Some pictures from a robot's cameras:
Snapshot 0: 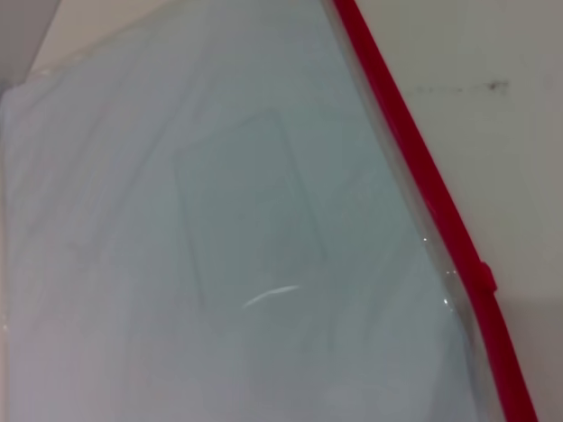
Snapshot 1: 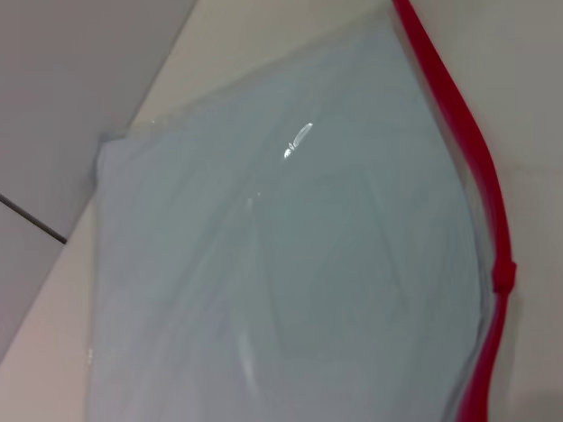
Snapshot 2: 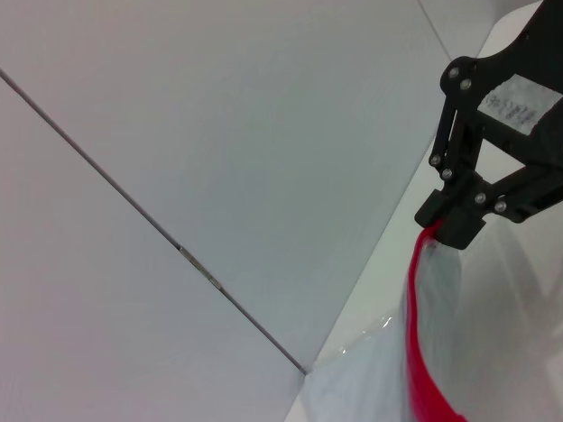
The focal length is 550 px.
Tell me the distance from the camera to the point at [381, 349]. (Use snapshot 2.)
16.4 in

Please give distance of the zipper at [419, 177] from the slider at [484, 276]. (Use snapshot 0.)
2.0 in

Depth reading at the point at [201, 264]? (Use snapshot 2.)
15.4 in

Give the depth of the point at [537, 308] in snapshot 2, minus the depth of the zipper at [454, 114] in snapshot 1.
3.4 in

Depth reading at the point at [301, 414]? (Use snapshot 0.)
8.4 in

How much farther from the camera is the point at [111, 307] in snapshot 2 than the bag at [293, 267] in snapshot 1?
3.1 in

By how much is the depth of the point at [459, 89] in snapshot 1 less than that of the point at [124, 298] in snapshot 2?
2.8 in

